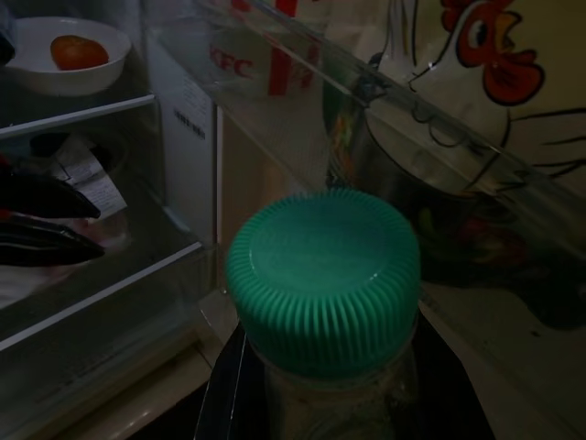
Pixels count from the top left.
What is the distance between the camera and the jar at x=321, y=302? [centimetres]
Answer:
5.6
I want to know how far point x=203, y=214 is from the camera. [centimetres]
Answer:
54.9
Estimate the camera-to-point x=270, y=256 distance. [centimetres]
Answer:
6.4
